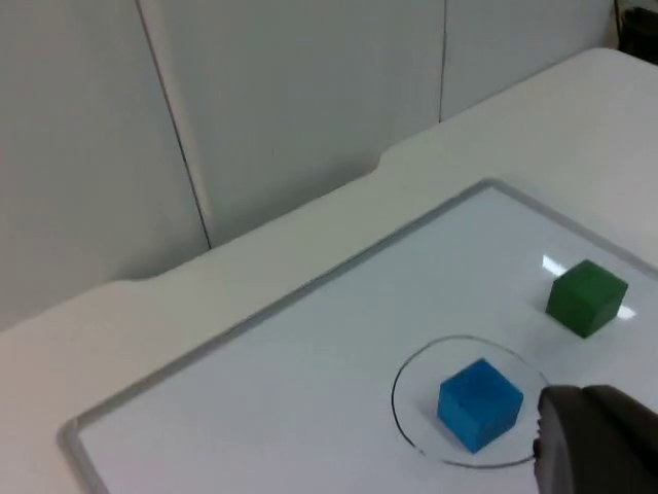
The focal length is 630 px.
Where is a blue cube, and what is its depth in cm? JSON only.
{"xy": [480, 404], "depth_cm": 51.1}
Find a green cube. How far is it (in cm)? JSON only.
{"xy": [586, 296], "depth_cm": 59.3}
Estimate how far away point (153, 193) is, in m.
0.718
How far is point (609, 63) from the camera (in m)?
1.041
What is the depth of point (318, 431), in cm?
56.1
